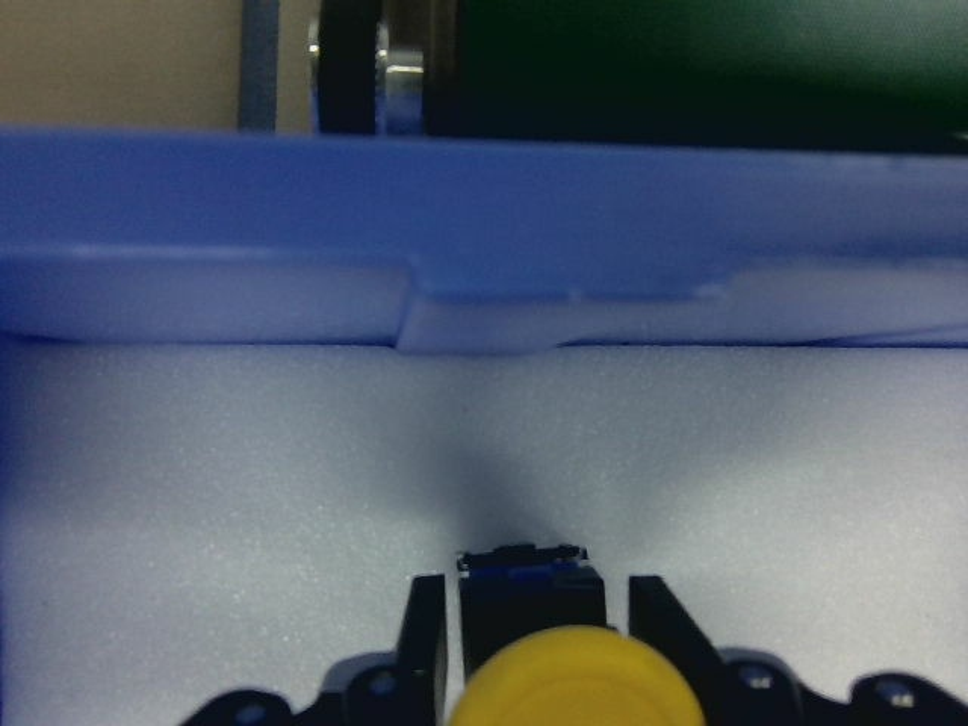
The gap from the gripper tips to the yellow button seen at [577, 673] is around 5.0 centimeters.
